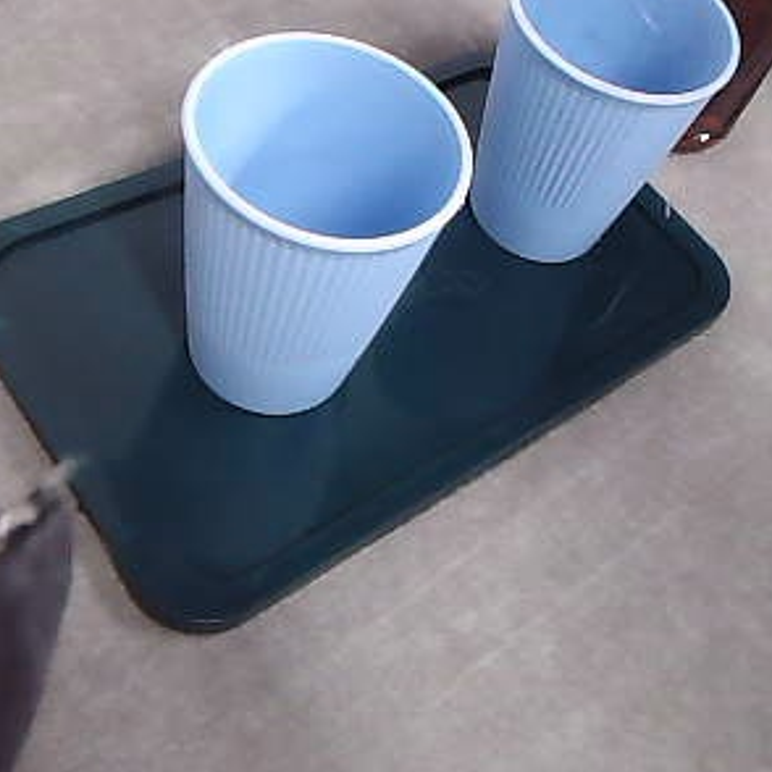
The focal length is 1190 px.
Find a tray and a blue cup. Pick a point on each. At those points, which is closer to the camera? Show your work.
Tray: pixel (216, 505), depth ≈ 37.6 cm
Blue cup: pixel (621, 43), depth ≈ 45.4 cm
Depths: 37.6 < 45.4
Closer to the camera: tray
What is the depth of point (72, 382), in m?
0.389
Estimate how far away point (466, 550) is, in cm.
39.4
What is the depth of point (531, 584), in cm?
39.3
